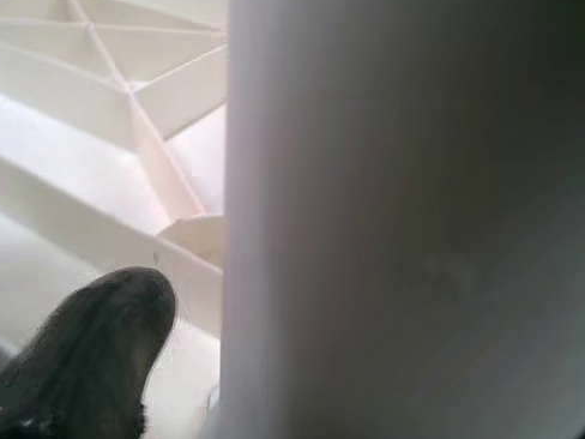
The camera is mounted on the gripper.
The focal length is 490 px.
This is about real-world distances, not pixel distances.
distance from point (54, 370) to point (567, 26) is roughly 7.9 centimetres
distance from point (537, 116) to point (98, 344) is roughly 6.8 centimetres
distance from point (144, 292) to point (84, 342) is roughly 1.9 centimetres
Point (98, 344) appears at a camera distance of 6.6 centimetres.
Looking through the camera, point (537, 116) is about 6.8 centimetres away.
The distance between the camera and point (54, 370) comes out to 5.9 centimetres.
